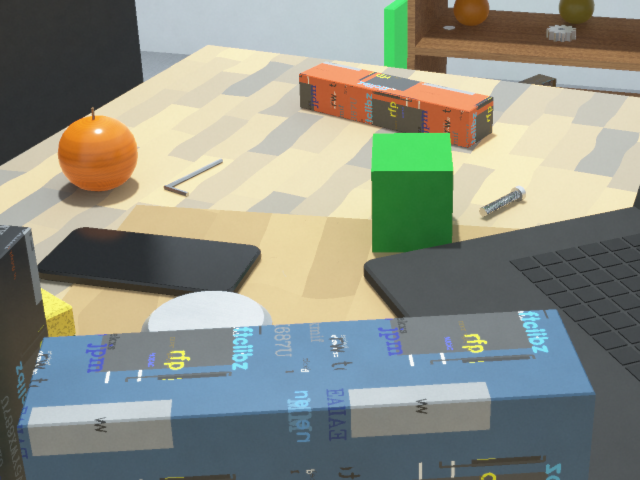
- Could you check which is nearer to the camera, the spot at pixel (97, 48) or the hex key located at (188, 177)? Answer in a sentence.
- That would be the hex key located at (188, 177).
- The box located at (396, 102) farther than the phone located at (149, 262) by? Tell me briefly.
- Roughly 228 mm.
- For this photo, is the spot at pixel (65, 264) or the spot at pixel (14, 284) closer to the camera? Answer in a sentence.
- The nearer one is the spot at pixel (14, 284).
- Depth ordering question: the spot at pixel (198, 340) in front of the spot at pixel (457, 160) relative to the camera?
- Yes.
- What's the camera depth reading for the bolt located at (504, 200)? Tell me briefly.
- 966 mm from the camera.
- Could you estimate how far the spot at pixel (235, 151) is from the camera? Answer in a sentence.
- The depth is 1097 mm.
